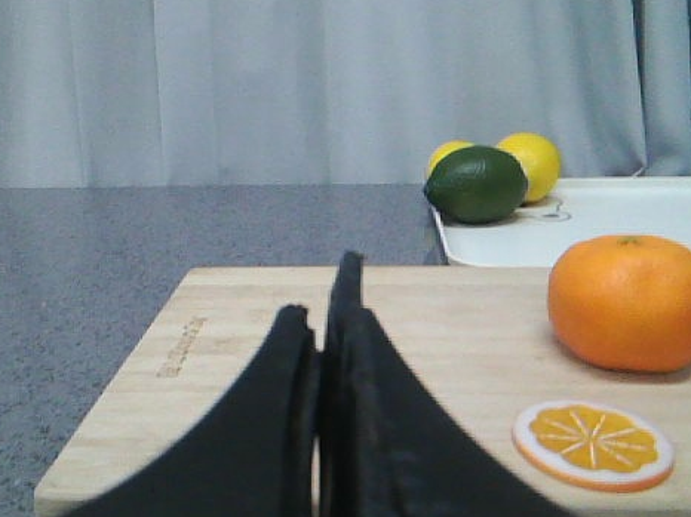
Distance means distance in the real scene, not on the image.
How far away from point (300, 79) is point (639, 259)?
50.7cm

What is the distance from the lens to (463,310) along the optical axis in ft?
1.386

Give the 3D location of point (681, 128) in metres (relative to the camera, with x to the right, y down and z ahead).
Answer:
(0.355, -0.139, 0.772)

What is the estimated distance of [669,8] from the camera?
726mm

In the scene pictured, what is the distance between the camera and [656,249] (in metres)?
0.346

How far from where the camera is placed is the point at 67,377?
0.389 metres

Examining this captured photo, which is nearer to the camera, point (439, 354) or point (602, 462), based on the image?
point (602, 462)

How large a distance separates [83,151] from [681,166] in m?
0.654

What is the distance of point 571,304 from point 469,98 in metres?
0.465

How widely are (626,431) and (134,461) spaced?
0.192 m

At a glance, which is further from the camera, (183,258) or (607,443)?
(183,258)

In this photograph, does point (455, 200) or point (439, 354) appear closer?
point (439, 354)

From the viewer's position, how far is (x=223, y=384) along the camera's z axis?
344 millimetres

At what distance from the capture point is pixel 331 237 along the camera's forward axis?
0.619 m

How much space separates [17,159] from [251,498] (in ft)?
2.744

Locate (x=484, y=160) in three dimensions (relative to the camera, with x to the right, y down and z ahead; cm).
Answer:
(11.7, -8.3, 61.2)

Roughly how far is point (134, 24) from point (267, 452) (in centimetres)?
75.7

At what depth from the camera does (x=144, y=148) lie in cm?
80.0

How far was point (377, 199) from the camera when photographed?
2.437 feet

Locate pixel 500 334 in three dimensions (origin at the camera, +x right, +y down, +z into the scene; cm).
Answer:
(8.2, 4.0, 39.3)

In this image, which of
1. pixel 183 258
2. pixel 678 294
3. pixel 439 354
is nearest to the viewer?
pixel 678 294

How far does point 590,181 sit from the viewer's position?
0.738 meters

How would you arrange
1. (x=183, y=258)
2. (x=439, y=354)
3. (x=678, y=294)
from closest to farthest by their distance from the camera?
(x=678, y=294) < (x=439, y=354) < (x=183, y=258)
